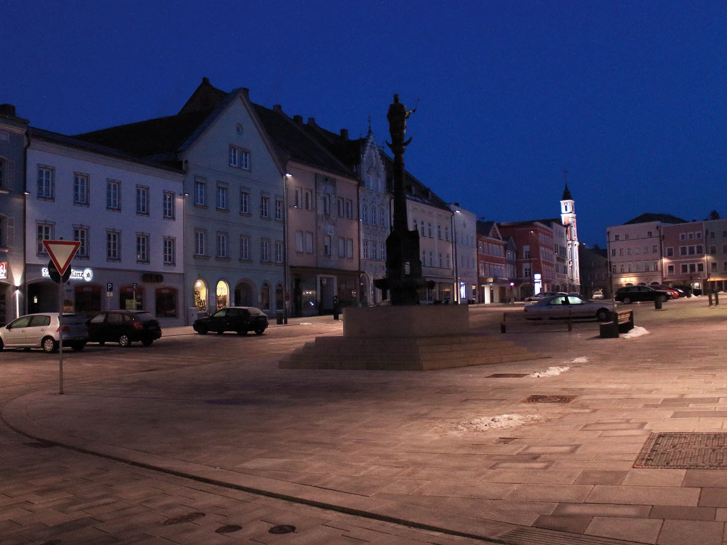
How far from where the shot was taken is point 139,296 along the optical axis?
4323cm

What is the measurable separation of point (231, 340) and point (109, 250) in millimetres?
13069

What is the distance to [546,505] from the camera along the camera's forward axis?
5649 mm

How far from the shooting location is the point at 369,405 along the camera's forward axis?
11387 millimetres

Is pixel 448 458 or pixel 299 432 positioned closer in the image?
pixel 448 458

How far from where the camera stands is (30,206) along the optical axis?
36.6 meters

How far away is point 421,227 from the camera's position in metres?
76.0

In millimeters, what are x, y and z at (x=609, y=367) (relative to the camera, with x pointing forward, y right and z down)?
(15649, 5036, 1939)

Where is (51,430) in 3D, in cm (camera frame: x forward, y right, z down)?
(999, -417, 210)

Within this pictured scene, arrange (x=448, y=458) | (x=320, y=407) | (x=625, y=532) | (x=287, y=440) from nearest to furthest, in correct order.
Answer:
1. (x=625, y=532)
2. (x=448, y=458)
3. (x=287, y=440)
4. (x=320, y=407)

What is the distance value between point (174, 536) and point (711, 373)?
10.8 meters

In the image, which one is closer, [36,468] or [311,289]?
[36,468]

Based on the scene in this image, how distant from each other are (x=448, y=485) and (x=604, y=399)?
5.14 meters

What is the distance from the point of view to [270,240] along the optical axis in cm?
5486

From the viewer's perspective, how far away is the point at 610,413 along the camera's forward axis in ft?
30.9

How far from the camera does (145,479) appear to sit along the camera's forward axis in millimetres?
7096

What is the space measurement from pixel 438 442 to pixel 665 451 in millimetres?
2304

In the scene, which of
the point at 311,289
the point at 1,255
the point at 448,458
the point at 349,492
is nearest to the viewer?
the point at 349,492

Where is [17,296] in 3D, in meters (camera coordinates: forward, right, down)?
(35.78, -16.56, 1.17)

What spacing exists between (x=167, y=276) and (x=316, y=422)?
36.9 metres

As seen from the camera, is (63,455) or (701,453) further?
(63,455)

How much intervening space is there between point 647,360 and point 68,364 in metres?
16.1

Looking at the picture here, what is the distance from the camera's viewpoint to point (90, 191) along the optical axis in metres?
40.0
